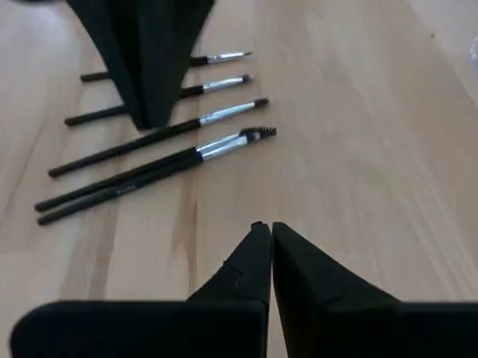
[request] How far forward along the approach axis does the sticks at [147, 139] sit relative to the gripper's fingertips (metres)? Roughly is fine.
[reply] Looks like 0.12 meters.
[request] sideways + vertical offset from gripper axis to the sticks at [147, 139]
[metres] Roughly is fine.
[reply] Correction is 0.07 meters to the left and 0.01 meters up.
